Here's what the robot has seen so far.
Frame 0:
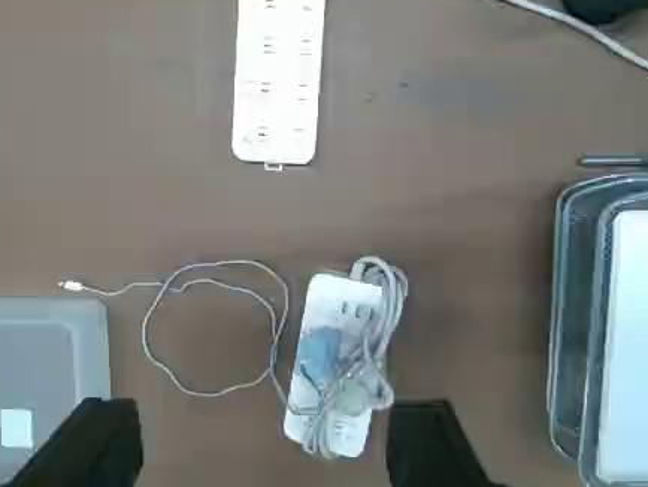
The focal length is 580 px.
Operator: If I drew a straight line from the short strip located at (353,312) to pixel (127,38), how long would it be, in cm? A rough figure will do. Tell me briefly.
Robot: roughly 35 centimeters
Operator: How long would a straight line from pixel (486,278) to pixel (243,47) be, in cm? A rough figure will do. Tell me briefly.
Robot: Estimated: 34 centimeters.
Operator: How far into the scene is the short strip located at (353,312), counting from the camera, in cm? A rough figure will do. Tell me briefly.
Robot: 57 centimeters from the camera.
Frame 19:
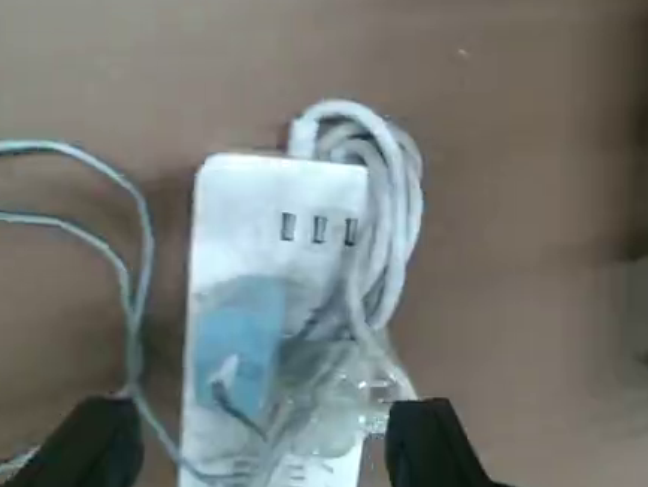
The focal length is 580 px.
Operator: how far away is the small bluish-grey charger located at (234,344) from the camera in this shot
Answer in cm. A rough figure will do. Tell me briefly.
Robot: 22 centimeters or so.
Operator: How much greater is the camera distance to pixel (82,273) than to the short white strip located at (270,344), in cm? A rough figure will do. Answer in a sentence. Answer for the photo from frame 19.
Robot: It's 4 centimeters farther away.
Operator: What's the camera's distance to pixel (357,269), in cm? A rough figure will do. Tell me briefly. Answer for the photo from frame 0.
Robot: About 58 centimeters.
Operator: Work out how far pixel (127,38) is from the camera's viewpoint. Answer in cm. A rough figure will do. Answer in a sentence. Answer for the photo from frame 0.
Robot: It's 56 centimeters away.
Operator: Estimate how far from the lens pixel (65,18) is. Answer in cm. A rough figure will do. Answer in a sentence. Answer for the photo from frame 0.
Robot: The camera is 55 centimeters from pixel (65,18).
